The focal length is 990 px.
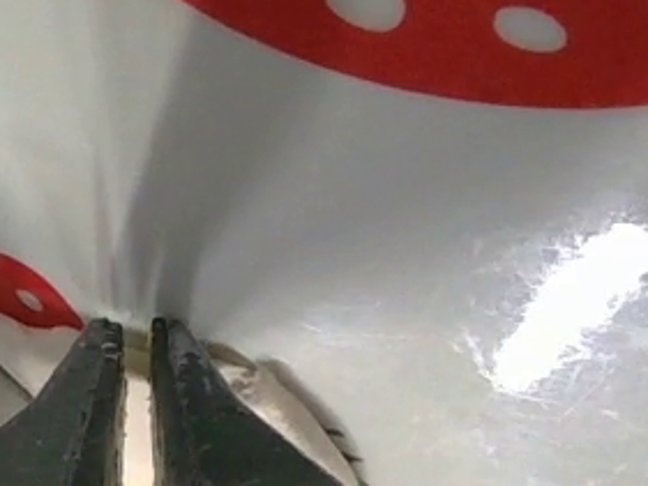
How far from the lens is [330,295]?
0.131 metres

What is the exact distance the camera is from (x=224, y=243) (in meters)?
0.129

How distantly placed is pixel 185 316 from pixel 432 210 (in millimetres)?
45

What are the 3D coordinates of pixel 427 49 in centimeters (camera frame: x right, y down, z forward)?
(0.9, -1.8, 9.6)

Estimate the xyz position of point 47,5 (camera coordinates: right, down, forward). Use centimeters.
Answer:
(-3.3, -2.8, 11.4)

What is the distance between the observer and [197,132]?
0.117 metres

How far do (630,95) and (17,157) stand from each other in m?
0.078

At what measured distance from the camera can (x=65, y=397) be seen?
0.106 m

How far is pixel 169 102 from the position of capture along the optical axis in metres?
0.116

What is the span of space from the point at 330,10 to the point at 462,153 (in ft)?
0.068

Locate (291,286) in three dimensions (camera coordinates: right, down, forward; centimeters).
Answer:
(-0.5, 0.6, 13.1)

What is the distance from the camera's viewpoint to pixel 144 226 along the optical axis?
0.132 m

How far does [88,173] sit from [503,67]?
58 millimetres

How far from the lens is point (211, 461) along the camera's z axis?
0.295ft

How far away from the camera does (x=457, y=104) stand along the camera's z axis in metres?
0.100

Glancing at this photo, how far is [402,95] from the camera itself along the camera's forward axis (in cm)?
10.2

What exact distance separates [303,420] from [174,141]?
52mm

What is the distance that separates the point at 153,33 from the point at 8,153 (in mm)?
34
